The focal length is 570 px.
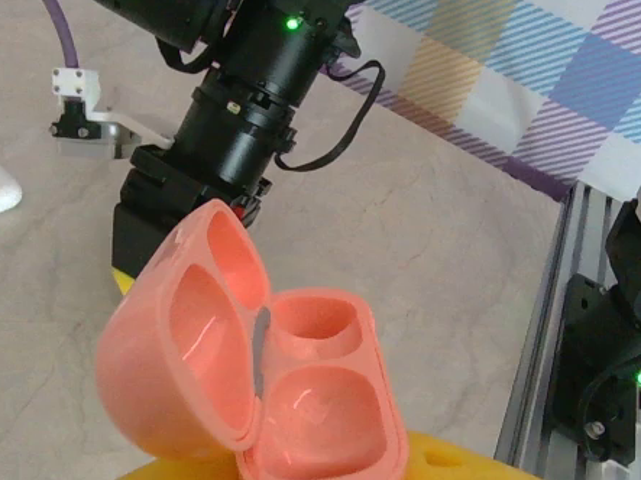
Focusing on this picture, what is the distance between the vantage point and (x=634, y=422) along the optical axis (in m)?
0.439

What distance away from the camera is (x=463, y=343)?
459 mm

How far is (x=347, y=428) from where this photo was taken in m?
0.071

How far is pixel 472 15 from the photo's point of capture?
0.694 m

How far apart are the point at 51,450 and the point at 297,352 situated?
0.281m

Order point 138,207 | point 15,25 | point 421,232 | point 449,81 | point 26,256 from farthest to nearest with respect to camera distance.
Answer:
1. point 449,81
2. point 15,25
3. point 421,232
4. point 26,256
5. point 138,207

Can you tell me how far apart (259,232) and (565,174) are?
46.1cm

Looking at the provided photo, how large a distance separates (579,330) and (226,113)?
1.149 ft

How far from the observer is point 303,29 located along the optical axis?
0.294 meters

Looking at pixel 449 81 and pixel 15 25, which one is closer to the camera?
pixel 15 25

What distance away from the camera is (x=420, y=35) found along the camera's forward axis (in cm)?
73.2

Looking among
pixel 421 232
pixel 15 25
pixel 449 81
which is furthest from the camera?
pixel 449 81

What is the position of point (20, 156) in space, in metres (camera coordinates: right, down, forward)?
(-0.241, -0.067, 0.456)

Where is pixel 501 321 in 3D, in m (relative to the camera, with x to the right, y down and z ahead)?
(0.157, 0.071, 0.492)

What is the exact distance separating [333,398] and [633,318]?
425mm

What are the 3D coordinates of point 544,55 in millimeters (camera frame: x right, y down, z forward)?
(269, -221, 682)

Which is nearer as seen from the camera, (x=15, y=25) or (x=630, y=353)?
(x=630, y=353)

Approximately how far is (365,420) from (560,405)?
0.419 m

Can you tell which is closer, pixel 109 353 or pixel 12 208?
pixel 109 353

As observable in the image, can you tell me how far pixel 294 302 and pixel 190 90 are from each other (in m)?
0.556

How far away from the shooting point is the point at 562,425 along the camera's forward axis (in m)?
0.424

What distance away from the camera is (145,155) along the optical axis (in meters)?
0.301

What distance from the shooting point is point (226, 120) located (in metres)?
0.313
